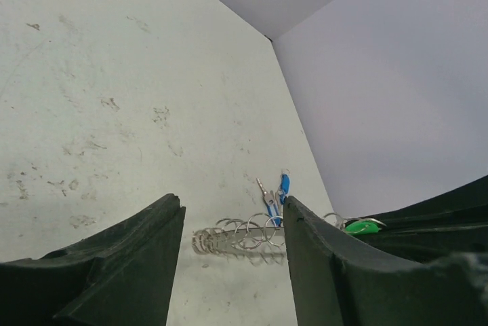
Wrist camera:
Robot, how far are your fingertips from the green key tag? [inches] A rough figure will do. around 4 in
